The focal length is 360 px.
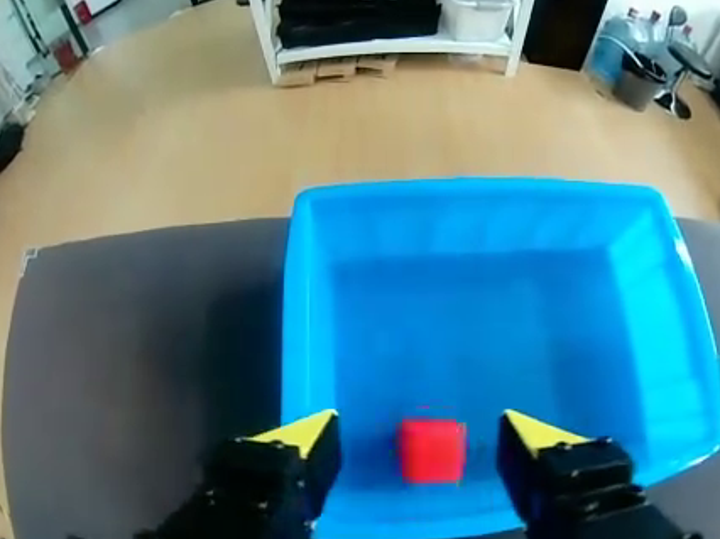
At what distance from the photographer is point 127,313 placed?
24.7 cm

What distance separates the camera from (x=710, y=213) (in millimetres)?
949

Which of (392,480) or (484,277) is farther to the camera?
(484,277)

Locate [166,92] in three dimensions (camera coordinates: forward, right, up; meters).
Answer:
(1.586, -1.111, 0.968)

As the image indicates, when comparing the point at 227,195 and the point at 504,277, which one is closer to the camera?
the point at 504,277

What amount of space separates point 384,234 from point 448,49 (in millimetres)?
1471

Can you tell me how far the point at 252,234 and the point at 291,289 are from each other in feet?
0.404

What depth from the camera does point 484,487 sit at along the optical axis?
6.61 inches

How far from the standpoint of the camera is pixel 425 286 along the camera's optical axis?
0.735 ft

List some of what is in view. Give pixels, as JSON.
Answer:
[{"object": "red cube", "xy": [431, 450]}]

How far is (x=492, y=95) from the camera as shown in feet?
4.214

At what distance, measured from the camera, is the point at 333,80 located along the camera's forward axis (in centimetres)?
141.3

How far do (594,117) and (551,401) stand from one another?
61.05 inches

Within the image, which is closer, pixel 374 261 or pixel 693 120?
pixel 374 261

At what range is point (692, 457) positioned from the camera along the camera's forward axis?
0.098m

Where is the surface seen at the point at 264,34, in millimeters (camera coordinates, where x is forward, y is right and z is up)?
(1241, -448, 989)

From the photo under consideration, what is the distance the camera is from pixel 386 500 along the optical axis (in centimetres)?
17.2

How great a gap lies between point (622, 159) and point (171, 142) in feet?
6.312
